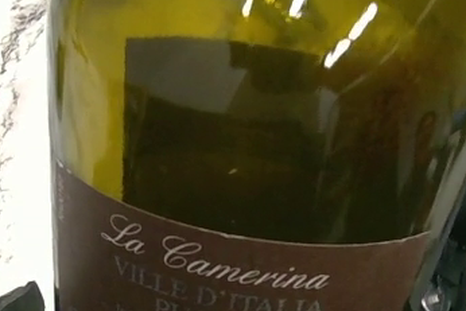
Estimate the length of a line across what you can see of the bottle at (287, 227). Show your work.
Physical span ≈ 6.3 cm
Edges: (54, 227), (446, 227)
Apparent span = 446 − 54 = 392 px
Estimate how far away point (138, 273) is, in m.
0.075
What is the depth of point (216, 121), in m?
0.063
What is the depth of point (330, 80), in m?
0.061
